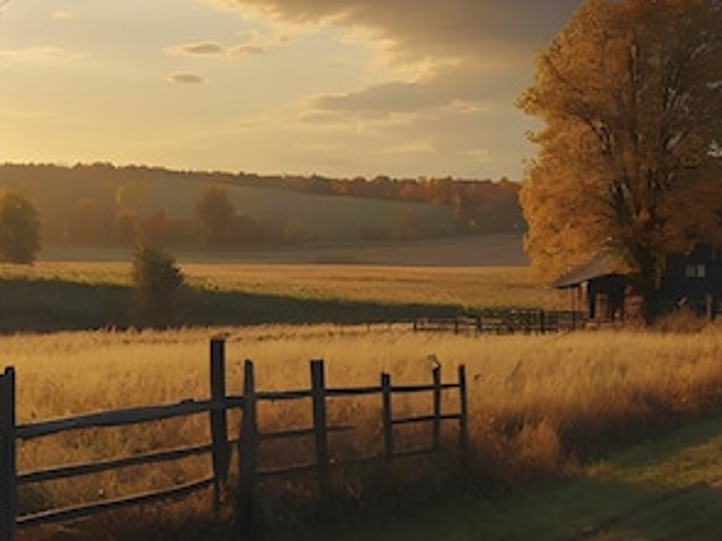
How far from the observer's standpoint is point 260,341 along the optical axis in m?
42.6

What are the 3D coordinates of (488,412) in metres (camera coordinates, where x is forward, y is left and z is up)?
(18.12, -1.98, -2.21)

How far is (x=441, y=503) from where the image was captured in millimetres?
14516

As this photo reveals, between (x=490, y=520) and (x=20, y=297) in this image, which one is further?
(x=20, y=297)

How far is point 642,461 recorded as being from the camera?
58.7 feet

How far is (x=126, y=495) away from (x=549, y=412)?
366 inches

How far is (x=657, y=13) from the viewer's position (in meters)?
44.2

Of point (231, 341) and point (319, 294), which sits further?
point (319, 294)

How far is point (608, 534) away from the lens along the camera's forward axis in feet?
42.2

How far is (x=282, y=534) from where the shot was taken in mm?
12308

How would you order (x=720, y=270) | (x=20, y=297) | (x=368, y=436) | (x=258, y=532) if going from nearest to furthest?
(x=258, y=532) → (x=368, y=436) → (x=720, y=270) → (x=20, y=297)

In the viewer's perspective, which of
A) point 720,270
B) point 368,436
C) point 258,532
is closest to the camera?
point 258,532

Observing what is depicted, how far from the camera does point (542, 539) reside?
1258 cm

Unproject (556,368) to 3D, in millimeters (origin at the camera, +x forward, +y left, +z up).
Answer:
(26193, -4399, -2197)

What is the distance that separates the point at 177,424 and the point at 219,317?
5314cm

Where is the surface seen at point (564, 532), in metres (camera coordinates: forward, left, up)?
(12.99, -2.26, -2.91)

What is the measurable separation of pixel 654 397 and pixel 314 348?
13997 mm

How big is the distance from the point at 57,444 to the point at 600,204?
35449mm

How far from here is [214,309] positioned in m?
68.7

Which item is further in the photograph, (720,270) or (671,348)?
(720,270)

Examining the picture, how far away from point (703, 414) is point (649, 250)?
24.1 metres

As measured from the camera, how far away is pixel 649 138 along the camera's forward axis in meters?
44.7

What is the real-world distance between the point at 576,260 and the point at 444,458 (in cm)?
3232
